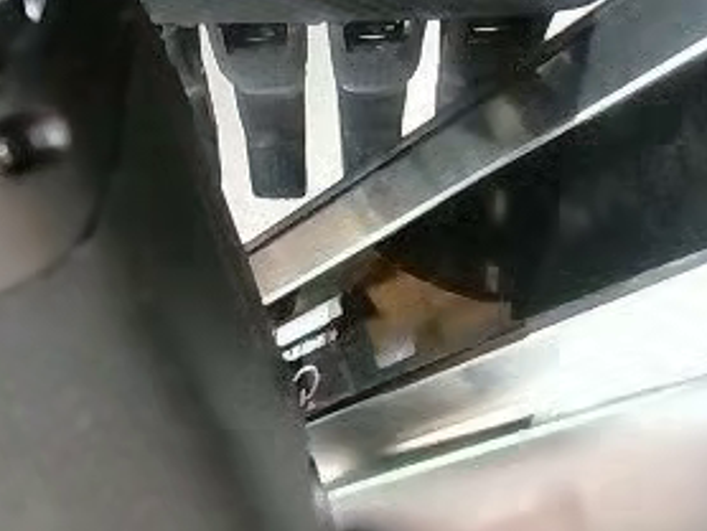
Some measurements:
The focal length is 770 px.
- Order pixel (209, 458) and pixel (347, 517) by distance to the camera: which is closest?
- pixel (209, 458)
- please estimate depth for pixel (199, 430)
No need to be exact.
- 3 inches
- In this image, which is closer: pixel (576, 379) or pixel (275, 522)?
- pixel (275, 522)
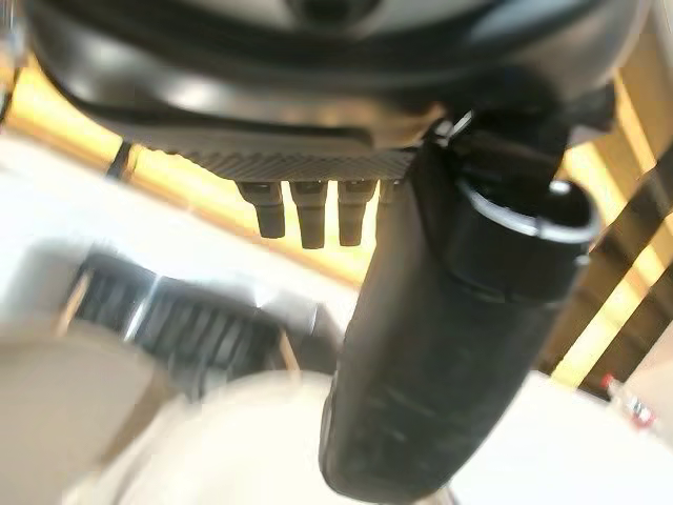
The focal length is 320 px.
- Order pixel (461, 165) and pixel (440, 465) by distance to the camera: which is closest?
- pixel (461, 165)
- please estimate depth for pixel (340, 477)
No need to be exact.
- 3 inches
